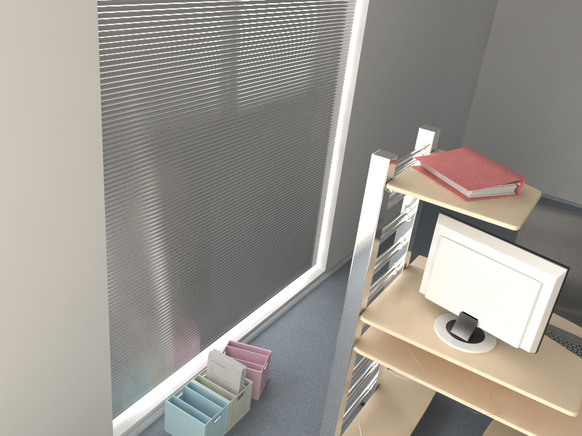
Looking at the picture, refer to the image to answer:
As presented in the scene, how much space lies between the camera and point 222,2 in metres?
2.39

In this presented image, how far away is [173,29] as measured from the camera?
86.6 inches

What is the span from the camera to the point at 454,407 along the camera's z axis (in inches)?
124

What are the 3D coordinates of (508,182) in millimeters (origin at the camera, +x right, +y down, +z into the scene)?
(772, -126, 2028)

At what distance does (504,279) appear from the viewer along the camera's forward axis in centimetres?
210

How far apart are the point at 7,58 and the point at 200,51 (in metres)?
0.91

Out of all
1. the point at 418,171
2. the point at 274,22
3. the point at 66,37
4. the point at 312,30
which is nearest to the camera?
the point at 66,37

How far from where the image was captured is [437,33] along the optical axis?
15.0 ft

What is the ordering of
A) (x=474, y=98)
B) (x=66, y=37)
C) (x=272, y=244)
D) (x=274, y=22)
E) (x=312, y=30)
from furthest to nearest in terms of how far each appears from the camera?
(x=474, y=98), (x=272, y=244), (x=312, y=30), (x=274, y=22), (x=66, y=37)

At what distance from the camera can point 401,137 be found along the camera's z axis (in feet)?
15.4

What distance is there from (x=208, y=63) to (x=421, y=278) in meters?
1.35

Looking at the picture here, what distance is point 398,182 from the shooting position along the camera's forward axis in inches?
81.4

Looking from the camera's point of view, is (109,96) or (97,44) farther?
(109,96)

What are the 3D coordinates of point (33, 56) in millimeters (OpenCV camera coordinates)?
(-751, -471, 1674)

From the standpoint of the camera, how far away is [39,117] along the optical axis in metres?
1.76

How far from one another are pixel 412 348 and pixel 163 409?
132cm

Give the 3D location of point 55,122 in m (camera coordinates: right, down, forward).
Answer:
(-0.74, -0.30, 1.81)

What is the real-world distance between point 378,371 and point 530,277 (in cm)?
116

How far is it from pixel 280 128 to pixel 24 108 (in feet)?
5.27

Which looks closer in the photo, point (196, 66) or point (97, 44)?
point (97, 44)

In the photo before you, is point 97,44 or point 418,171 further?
point 418,171

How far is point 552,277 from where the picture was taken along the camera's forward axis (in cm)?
199

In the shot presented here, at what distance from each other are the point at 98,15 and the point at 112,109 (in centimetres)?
33
